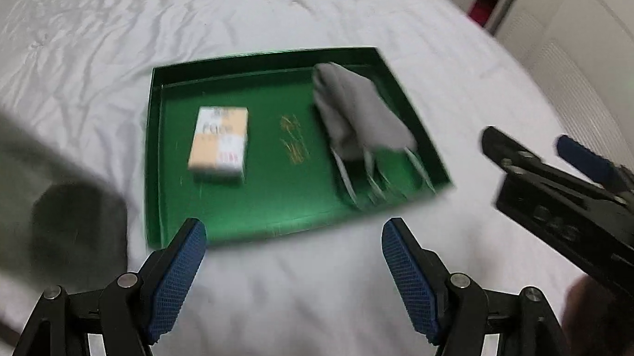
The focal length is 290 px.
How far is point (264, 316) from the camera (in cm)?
19.3
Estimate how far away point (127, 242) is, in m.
0.21
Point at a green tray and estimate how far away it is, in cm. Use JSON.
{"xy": [160, 160], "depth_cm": 26.3}
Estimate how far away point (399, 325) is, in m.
0.20
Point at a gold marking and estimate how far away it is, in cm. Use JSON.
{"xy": [295, 140], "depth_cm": 29.3}
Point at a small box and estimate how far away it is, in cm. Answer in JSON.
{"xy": [219, 146], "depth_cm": 25.4}
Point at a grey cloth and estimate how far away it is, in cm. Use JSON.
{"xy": [359, 110], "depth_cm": 27.0}
